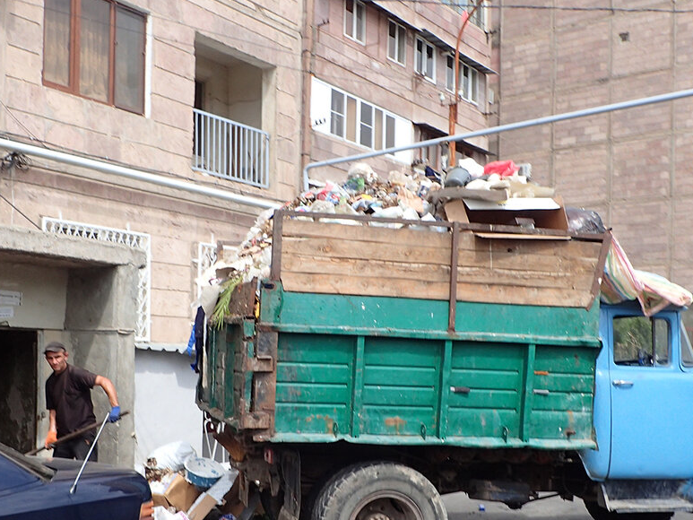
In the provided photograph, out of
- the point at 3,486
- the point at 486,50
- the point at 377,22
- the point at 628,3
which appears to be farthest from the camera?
the point at 628,3

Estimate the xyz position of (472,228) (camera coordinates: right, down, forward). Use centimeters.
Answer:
(95, -24, 634)

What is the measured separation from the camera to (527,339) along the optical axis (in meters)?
6.29

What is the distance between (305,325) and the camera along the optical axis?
6004mm

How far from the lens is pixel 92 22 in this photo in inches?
474

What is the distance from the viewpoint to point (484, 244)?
21.0 feet

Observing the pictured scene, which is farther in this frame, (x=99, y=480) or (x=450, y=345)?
(x=450, y=345)

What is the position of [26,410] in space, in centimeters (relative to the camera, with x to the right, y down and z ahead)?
(-393, 185, 1018)

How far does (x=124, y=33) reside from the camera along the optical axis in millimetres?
12515

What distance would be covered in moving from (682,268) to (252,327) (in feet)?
85.7

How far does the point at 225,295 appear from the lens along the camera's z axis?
23.0 feet

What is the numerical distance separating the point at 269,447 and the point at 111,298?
414 centimetres

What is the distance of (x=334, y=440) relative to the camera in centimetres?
598

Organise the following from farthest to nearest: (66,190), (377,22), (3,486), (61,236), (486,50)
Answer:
(486,50) > (377,22) > (66,190) > (61,236) > (3,486)

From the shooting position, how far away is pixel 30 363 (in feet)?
33.5

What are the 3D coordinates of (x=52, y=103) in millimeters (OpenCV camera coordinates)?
(-3902, -2065, 11264)

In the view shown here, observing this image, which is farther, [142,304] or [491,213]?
[142,304]

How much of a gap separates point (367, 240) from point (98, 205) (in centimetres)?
673

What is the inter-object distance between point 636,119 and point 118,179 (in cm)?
2338

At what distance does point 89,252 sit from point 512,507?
531 centimetres

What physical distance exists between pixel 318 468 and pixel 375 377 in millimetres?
885

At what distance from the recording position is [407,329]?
20.3ft

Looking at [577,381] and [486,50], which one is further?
[486,50]
